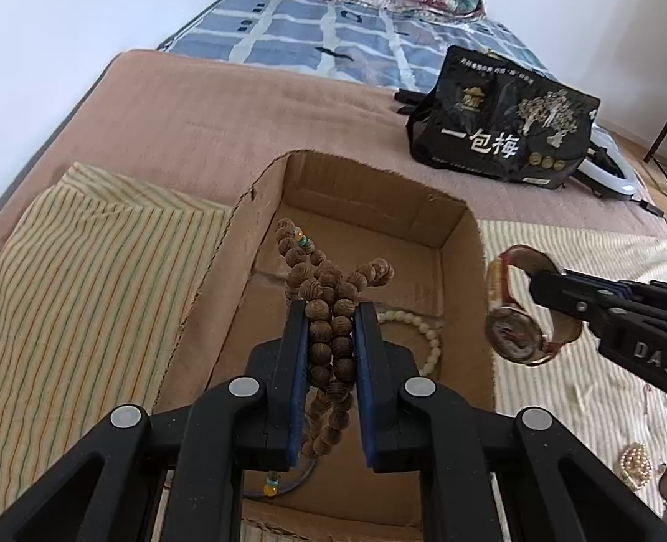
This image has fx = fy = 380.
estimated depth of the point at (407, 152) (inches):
17.6
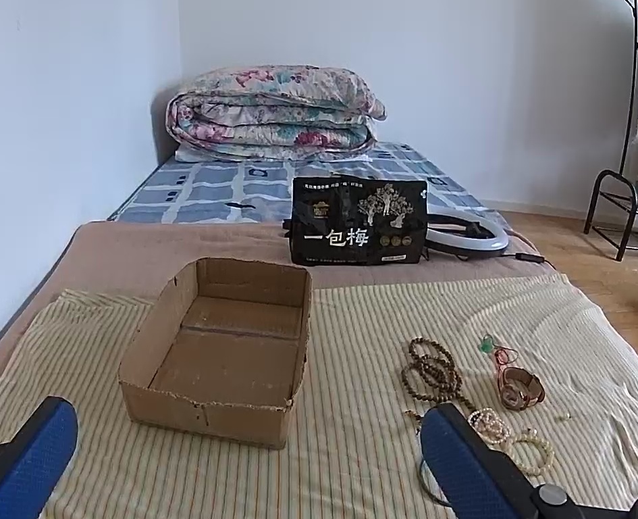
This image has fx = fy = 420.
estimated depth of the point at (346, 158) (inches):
57.3
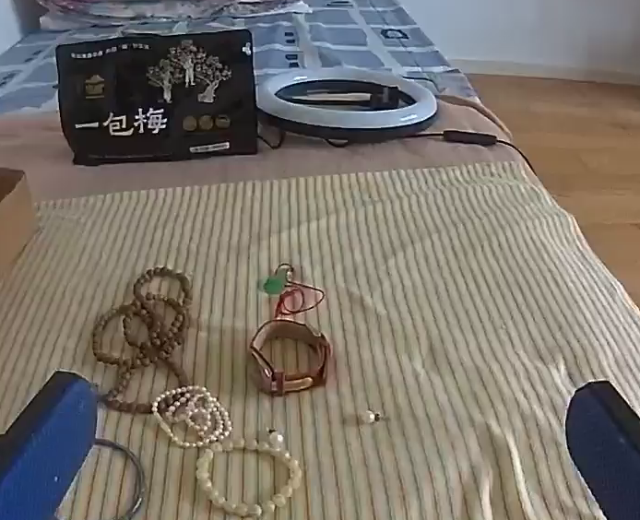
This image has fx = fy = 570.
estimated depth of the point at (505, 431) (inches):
13.7
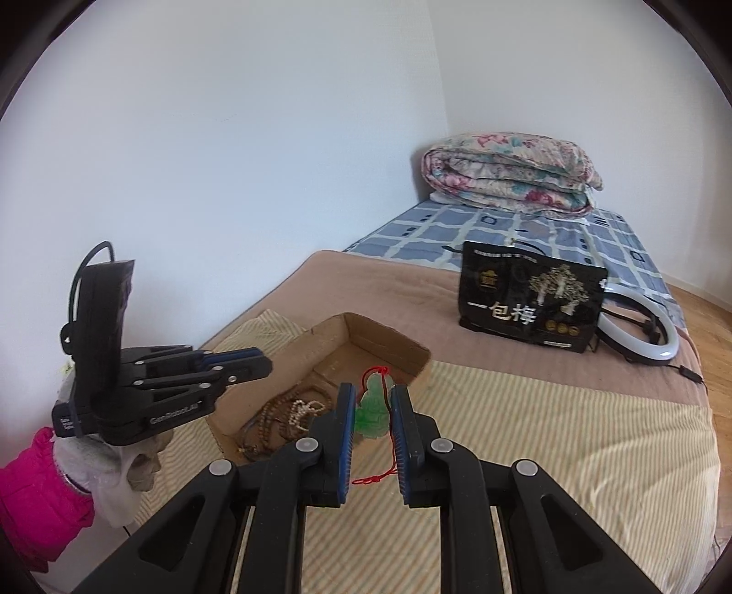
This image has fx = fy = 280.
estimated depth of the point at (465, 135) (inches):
35.7
